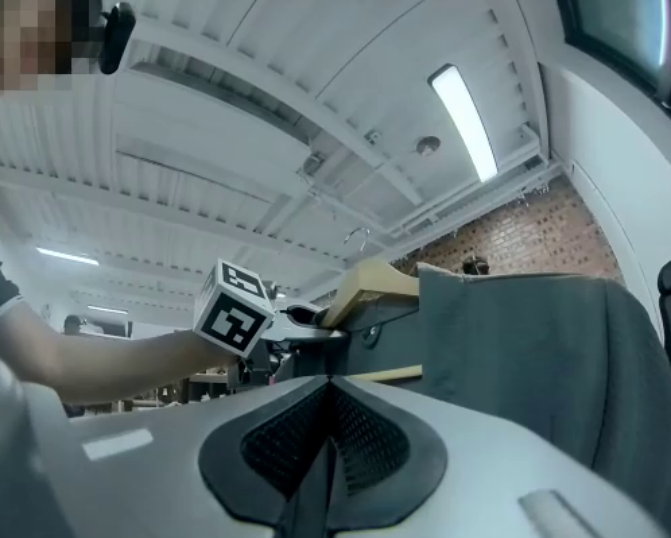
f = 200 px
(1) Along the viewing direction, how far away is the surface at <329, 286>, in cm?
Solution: 389.6 centimeters
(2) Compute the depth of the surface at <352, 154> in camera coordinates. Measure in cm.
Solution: 181.1 centimeters
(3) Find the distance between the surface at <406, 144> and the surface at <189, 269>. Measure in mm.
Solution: 3899 millimeters
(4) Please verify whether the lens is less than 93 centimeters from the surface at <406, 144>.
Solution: no
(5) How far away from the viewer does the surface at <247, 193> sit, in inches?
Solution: 68.5 inches
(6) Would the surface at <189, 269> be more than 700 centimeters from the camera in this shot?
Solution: no
